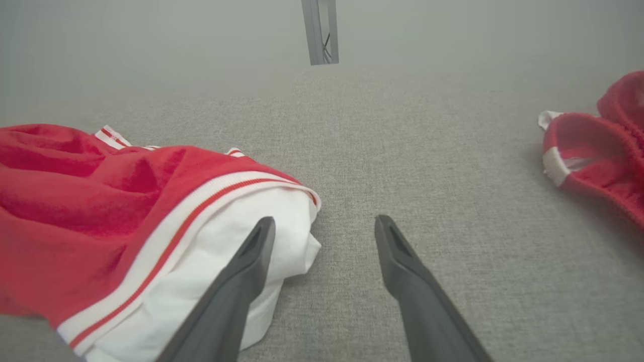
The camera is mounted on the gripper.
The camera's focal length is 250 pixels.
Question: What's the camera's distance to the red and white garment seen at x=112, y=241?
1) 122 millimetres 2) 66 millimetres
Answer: 1

